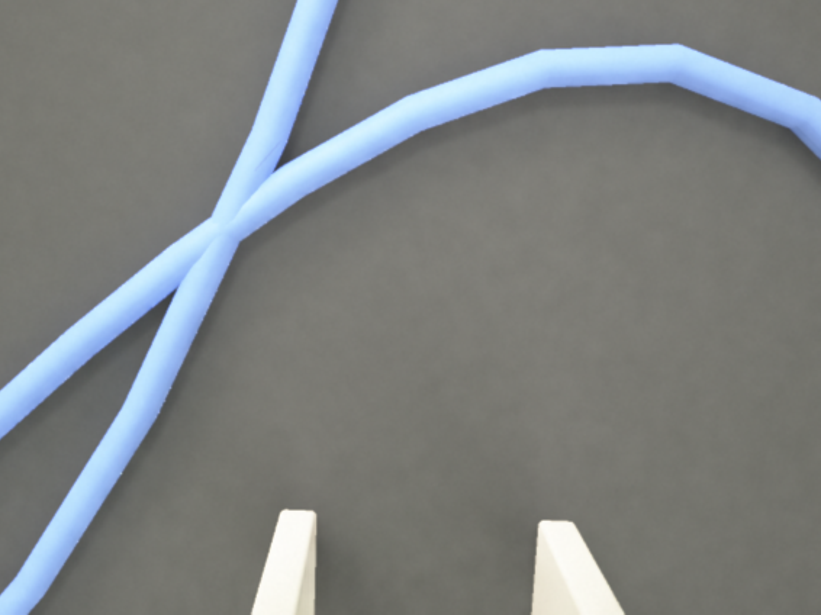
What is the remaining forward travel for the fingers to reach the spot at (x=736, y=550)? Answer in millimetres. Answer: Around 7 mm to go.
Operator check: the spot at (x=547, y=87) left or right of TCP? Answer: Pretty sure it's right.
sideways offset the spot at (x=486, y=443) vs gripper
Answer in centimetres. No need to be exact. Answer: For the spot at (x=486, y=443): 1 cm to the right.
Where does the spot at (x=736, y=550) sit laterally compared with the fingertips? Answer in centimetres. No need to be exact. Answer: 6 cm to the right, roughly.
